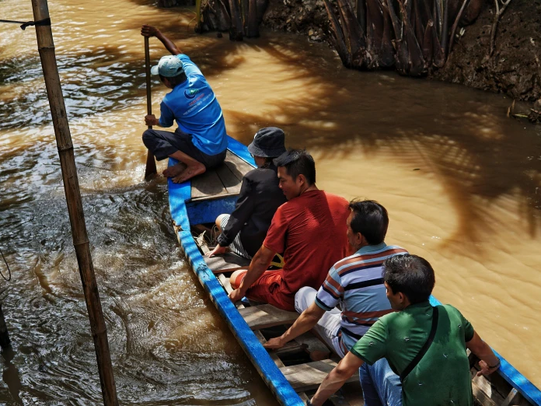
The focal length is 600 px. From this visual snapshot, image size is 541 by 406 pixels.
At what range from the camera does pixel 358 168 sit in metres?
7.06

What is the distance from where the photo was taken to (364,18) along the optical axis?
960 cm

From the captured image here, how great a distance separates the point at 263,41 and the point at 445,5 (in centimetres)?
376

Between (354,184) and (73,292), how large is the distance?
10.5 ft

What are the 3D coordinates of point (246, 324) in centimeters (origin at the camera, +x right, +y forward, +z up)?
(-16, 408, -83)

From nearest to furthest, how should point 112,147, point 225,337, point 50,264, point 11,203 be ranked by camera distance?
1. point 225,337
2. point 50,264
3. point 11,203
4. point 112,147

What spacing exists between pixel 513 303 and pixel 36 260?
426cm

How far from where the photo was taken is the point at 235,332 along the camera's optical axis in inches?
161

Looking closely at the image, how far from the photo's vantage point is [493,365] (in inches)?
128

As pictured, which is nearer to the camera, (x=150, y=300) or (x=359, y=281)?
(x=359, y=281)

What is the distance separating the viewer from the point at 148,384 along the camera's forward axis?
13.7ft

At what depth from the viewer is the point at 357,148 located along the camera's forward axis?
7469 millimetres

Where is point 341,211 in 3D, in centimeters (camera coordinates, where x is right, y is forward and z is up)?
(45, 383, -6)

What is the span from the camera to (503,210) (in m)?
6.08

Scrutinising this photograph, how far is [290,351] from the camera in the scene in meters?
4.02

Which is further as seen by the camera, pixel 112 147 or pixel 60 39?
pixel 60 39

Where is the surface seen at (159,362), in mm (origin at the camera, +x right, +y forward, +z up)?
(-814, 4387, -1168)

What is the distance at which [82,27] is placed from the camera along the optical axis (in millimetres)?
12726

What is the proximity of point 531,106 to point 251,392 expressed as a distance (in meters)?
6.06

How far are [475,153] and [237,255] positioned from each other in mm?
3631

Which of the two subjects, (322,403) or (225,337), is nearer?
(322,403)

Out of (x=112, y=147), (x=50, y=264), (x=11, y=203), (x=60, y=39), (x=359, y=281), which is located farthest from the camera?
(x=60, y=39)

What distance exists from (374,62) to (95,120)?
4489 mm
